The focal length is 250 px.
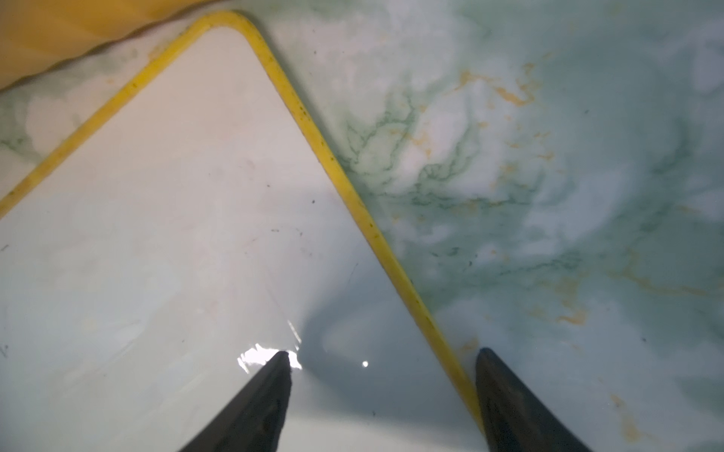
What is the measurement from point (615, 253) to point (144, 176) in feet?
0.64

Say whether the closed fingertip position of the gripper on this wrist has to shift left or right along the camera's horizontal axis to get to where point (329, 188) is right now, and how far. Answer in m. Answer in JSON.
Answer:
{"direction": "left", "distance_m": 0.019}

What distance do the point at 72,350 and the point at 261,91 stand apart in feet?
0.47

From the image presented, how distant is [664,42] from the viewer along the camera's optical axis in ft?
0.29

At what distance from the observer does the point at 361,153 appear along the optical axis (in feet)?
0.34

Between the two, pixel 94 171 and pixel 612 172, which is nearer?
pixel 612 172

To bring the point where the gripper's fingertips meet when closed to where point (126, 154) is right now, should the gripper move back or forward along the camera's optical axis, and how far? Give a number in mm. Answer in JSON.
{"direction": "forward", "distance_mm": 18}

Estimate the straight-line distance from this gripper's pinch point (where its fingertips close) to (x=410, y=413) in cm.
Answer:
2.7

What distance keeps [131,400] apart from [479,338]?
0.16 m

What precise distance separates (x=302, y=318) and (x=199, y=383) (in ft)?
0.18

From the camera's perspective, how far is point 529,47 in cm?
9.4

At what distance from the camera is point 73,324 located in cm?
11.8

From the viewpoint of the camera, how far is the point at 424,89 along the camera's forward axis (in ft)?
0.33

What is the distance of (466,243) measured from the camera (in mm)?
99

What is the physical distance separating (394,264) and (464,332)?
0.119ft

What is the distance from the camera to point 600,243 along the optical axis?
0.306 feet

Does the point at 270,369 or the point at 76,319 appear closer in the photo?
the point at 270,369

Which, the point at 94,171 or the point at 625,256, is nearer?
the point at 625,256

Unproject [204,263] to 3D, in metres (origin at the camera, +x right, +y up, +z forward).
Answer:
(-0.074, -0.017, 0.110)

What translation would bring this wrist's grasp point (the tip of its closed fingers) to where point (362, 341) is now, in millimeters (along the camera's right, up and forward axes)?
(-5, 5, 9)

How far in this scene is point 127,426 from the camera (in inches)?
4.56

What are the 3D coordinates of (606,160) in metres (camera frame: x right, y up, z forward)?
(0.085, 0.021, 0.092)

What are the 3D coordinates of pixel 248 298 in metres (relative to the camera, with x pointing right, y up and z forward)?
(-0.054, -0.031, 0.109)

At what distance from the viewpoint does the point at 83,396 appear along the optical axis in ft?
0.39

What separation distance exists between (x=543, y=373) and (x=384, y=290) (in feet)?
0.22
